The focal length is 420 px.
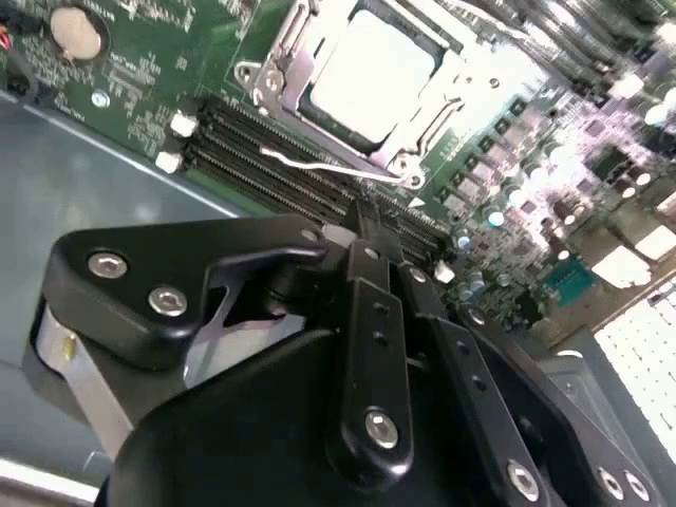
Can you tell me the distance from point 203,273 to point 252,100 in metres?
0.130

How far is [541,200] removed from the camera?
0.700 feet

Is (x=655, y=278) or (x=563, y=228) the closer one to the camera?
(x=655, y=278)

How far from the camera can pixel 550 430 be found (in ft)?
0.292

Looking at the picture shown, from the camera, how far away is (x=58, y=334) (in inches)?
2.85

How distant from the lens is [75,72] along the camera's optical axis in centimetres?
18.6

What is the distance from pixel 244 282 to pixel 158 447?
0.050 metres

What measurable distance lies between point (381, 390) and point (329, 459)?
14 millimetres

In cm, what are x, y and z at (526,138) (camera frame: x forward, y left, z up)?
(19.4, -8.8, 5.2)

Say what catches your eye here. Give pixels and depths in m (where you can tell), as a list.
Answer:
- thin silvery wire locking lever [355,173]
- green circuit board [158,64]: 0.183 m

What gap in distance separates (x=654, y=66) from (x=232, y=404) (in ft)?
0.636

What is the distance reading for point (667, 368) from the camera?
17.8 centimetres

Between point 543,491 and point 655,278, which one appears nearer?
point 543,491

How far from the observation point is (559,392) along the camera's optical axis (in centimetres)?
9.9

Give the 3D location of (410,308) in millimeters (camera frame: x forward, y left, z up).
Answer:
(107, -19, -15)

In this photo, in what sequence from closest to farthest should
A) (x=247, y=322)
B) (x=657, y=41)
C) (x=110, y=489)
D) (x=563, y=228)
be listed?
(x=110, y=489) → (x=247, y=322) → (x=657, y=41) → (x=563, y=228)

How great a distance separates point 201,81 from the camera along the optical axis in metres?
0.186

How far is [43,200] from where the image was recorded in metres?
0.205
